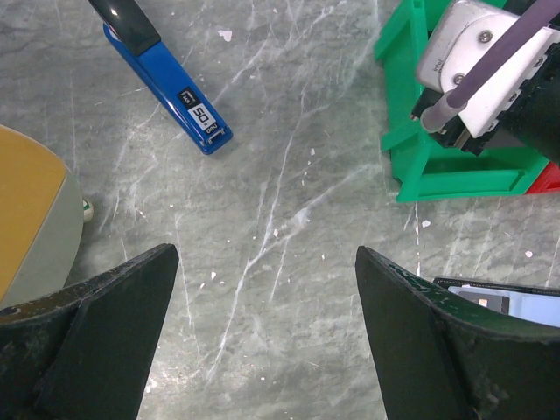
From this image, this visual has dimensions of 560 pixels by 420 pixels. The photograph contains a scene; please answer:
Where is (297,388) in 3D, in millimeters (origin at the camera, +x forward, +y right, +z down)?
(307, 16, 159)

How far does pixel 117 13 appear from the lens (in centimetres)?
25.2

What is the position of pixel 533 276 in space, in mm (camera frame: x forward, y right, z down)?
(336, 252, 64)

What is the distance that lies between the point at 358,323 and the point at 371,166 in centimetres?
14.7

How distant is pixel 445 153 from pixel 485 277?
127 mm

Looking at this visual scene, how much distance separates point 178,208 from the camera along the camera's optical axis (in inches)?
12.03

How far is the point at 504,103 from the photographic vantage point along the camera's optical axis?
7.32 inches

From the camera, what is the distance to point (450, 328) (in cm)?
7.5

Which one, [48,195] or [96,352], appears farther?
[48,195]

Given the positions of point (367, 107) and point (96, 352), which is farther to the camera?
point (367, 107)

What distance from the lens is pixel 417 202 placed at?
32.9 centimetres

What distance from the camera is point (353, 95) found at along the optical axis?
0.329 meters

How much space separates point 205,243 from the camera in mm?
306

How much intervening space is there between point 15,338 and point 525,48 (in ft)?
0.754

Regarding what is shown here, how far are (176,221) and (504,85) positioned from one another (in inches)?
10.06

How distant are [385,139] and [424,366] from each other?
0.857 ft

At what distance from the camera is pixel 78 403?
0.083m

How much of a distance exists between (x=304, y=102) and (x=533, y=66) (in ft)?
0.595

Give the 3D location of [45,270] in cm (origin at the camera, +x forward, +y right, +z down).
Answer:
(23.0, -15.9, 4.0)

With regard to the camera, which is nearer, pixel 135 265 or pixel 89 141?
pixel 135 265

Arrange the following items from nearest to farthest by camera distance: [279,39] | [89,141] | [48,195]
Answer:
[48,195]
[89,141]
[279,39]

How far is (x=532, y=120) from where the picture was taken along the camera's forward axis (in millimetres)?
204

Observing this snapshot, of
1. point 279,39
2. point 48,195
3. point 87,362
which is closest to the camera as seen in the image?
point 87,362
